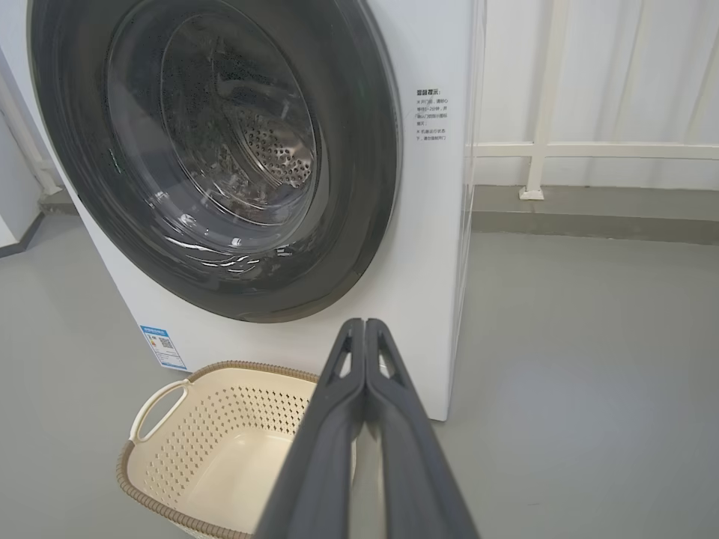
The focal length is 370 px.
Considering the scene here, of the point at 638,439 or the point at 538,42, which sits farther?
the point at 538,42

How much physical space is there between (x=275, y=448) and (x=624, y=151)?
1.194 meters

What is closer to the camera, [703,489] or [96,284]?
[703,489]

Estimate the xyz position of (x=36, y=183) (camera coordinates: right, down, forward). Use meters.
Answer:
(-1.412, -0.378, 1.535)

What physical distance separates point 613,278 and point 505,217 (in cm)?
33.0

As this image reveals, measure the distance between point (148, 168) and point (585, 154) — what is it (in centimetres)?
115.0

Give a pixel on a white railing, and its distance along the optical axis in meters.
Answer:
(547, 150), 1.081 meters

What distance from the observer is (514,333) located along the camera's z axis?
2.445 feet

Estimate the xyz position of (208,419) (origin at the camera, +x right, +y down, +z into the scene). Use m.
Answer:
(-0.230, 0.230, 0.554)

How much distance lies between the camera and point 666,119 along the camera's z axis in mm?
996

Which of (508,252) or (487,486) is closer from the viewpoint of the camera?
(487,486)

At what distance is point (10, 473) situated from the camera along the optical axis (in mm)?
556

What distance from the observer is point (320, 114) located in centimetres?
34.6

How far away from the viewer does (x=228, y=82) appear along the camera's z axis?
1.322 ft

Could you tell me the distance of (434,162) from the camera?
0.365 metres

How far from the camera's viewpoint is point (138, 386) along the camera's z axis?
0.707 m

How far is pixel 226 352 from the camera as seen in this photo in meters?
0.627

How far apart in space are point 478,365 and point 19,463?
80.0 centimetres
